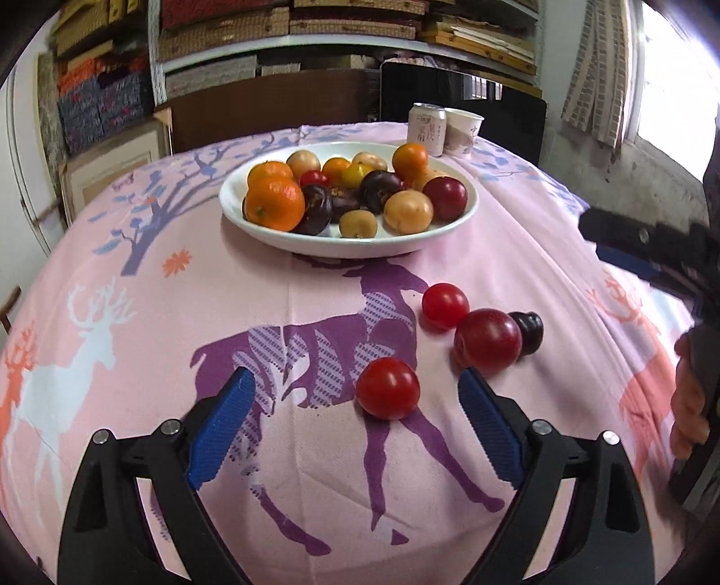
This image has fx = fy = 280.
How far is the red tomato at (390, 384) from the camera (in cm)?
12.7
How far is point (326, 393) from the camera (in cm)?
14.0
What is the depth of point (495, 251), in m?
0.231
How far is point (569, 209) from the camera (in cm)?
30.2
